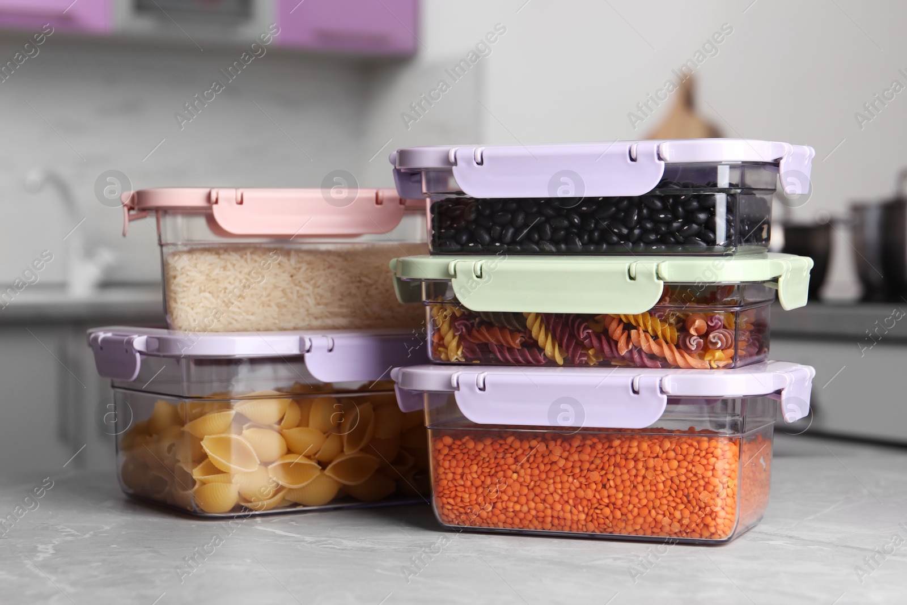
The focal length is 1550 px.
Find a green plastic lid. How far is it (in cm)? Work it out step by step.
Position in the image: (593, 278)
Edge pixels: (397, 282), (807, 275)
Size in pixels = sqrt((807 - 397)^2 + (282 - 275)^2) = 410 px
Real size ≈ 20.6 cm
Distance from the camera = focal length * real size / size in pixels = 1550 * 20.6 / 410 = 77.9 cm
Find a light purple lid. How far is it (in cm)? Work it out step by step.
Position in the image: (589, 164)
Edge pixels: (394, 172), (814, 153)
Size in pixels = sqrt((814 - 394)^2 + (172 - 153)^2) = 420 px
Real size ≈ 21.2 cm
Distance from the camera = focal length * real size / size in pixels = 1550 * 21.2 / 420 = 78.2 cm
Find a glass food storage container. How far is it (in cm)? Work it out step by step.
Position in the image: (604, 197)
Edge pixels: (401, 193), (807, 190)
Size in pixels = sqrt((807 - 401)^2 + (193 - 190)^2) = 406 px
Real size ≈ 20.6 cm
Distance from the camera = focal length * real size / size in pixels = 1550 * 20.6 / 406 = 78.6 cm
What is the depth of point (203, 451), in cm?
84.7
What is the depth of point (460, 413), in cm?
81.4
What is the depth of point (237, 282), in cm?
86.5
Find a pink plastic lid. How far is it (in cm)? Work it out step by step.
Position in the image: (276, 208)
Edge pixels: (123, 206), (420, 208)
Size in pixels = sqrt((420 - 123)^2 + (208 - 206)^2) = 297 px
Real size ≈ 16.6 cm
Distance from the camera = focal length * real size / size in pixels = 1550 * 16.6 / 297 = 86.6 cm
